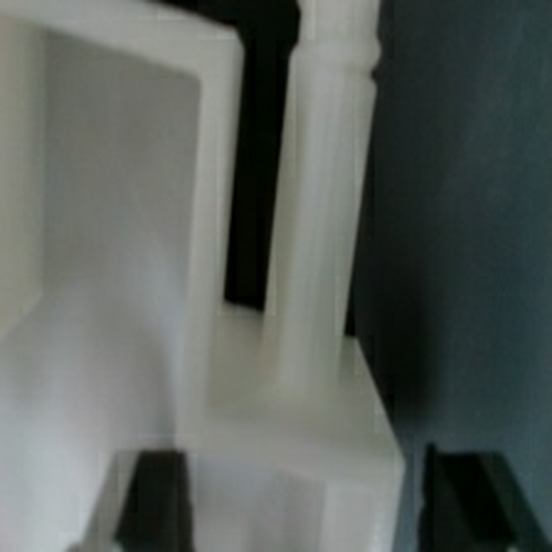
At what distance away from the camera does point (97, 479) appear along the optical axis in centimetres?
8.7

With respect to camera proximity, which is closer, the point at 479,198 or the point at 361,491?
the point at 361,491

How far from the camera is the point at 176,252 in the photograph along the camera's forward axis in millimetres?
80

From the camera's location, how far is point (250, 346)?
0.072 meters

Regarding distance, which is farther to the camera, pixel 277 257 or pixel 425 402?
pixel 425 402

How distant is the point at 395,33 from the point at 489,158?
0.084 feet

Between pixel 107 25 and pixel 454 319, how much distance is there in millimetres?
76

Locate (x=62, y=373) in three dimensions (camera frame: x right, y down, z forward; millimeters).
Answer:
(-46, 12, 83)

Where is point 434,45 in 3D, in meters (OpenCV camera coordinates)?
(0.031, -0.026, 0.079)

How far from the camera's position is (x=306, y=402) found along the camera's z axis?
0.212 ft

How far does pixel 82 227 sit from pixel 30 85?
0.056ft

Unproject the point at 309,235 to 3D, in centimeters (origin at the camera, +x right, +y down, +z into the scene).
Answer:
(0.5, -0.3, 6.3)

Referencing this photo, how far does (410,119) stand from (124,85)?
57 mm

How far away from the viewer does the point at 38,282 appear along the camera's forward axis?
0.254 feet

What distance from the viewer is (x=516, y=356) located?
0.091 m

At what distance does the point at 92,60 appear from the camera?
0.243 feet

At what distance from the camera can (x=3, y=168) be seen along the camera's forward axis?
0.064 meters

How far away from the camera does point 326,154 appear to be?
0.061 meters

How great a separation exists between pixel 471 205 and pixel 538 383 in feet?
0.102

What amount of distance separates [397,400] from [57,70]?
81 millimetres
